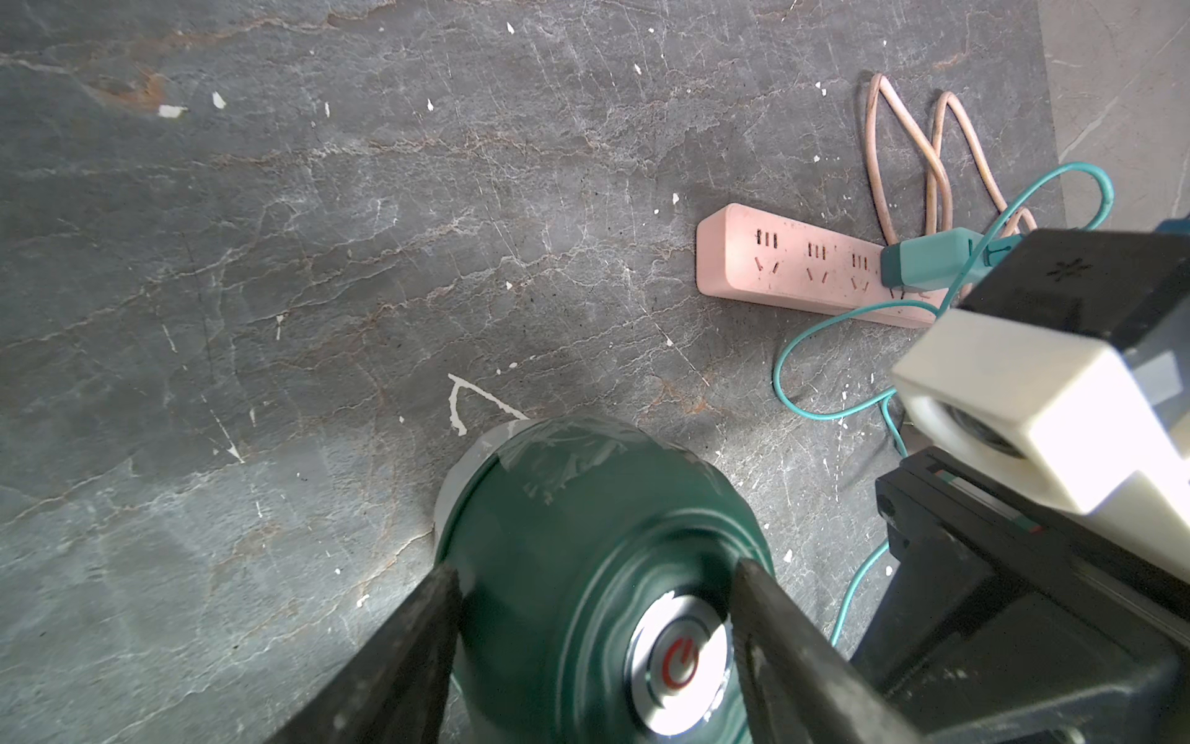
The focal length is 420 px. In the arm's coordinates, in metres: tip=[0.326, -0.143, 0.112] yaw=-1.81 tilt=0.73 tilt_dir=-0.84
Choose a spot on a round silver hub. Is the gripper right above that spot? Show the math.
Round silver hub: at (675, 663)
Going straight down, the gripper lands at: (593, 591)
Gap right in the image ≈ 0.012 m
Gap up in the image ≈ -0.010 m
Image right, in the arm's axes = (cos(yaw), sin(yaw)) = (cos(-1.81), sin(-1.81)) = (-0.237, -0.972)
Image up, in the arm's axes = (-sin(yaw), cos(yaw)) = (0.972, -0.237)
Move = gap right × image right + gap up × image up = 0.012 × (-0.237, -0.972) + (-0.010) × (0.972, -0.237) = (-0.013, -0.009) m
New position = tip + move = (0.326, -0.143) + (-0.013, -0.009) = (0.313, -0.152) m
Length of the move = √((-0.013)² + (-0.009)²) = 0.016 m
Lined up (within 0.02 m)? 0.016 < 0.02, so yes
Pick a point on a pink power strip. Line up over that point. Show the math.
Pink power strip: at (791, 263)
Going straight down, the gripper lands at: (593, 591)
Gap right in the image ≈ 0.161 m
Gap up in the image ≈ 0.115 m
Image right, in the arm's axes = (cos(yaw), sin(yaw)) = (cos(-1.81), sin(-1.81)) = (-0.237, -0.972)
Image up, in the arm's axes = (-sin(yaw), cos(yaw)) = (0.972, -0.237)
Move = gap right × image right + gap up × image up = 0.161 × (-0.237, -0.972) + 0.115 × (0.972, -0.237) = (0.074, -0.184) m
New position = tip + move = (0.326, -0.143) + (0.074, -0.184) = (0.400, -0.327) m
Length of the move = √(0.074² + (-0.184)²) = 0.198 m
Lined up to begin with (within 0.02 m)? 0.198 ≥ 0.02, so no
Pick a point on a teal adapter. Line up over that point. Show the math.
Teal adapter: at (928, 258)
Going straight down, the gripper lands at: (593, 591)
Gap right in the image ≈ 0.249 m
Gap up in the image ≈ 0.122 m
Image right, in the arm's axes = (cos(yaw), sin(yaw)) = (cos(-1.81), sin(-1.81)) = (-0.237, -0.972)
Image up, in the arm's axes = (-sin(yaw), cos(yaw)) = (0.972, -0.237)
Move = gap right × image right + gap up × image up = 0.249 × (-0.237, -0.972) + 0.122 × (0.972, -0.237) = (0.060, -0.271) m
New position = tip + move = (0.326, -0.143) + (0.060, -0.271) = (0.386, -0.414) m
Length of the move = √(0.060² + (-0.271)²) = 0.278 m
Lined up to begin with (within 0.02 m)? 0.278 ≥ 0.02, so no
